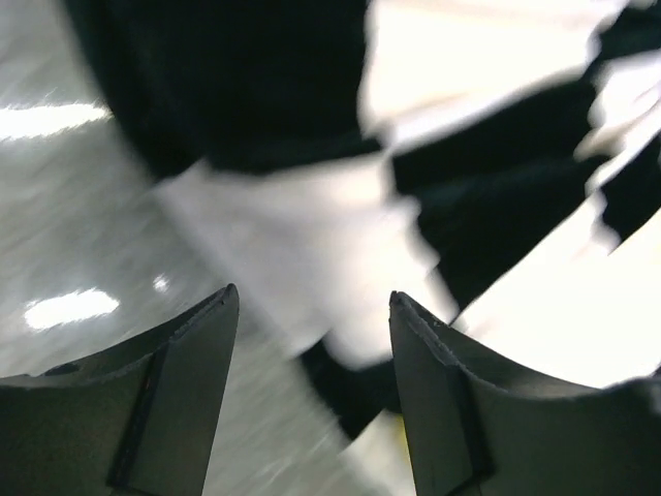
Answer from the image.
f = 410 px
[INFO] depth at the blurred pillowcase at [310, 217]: 27 centimeters.
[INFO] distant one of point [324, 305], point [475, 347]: Point [324, 305].
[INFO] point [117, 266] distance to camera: 23 centimeters.
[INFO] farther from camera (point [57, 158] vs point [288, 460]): Point [288, 460].
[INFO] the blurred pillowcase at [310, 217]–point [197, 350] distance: 17 centimeters.
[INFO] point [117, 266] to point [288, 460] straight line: 21 centimeters.
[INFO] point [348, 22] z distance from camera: 25 centimeters.
